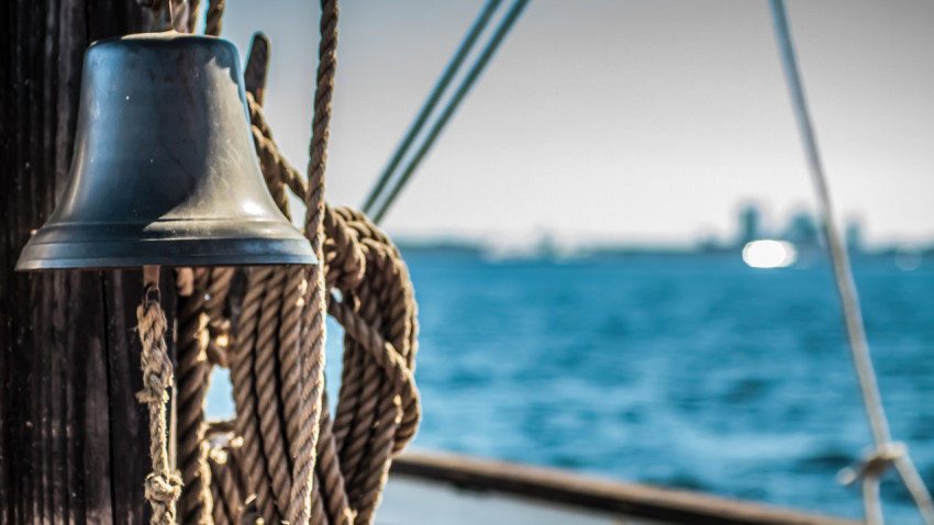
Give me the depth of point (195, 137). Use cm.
approximately 131 cm
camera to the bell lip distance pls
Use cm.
approximately 122 cm
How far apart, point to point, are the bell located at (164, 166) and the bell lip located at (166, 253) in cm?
approximately 10 cm
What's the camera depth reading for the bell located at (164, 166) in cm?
approximately 128 cm
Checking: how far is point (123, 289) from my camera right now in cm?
approximately 139 cm
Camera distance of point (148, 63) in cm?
approximately 130 cm
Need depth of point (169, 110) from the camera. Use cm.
approximately 130 cm
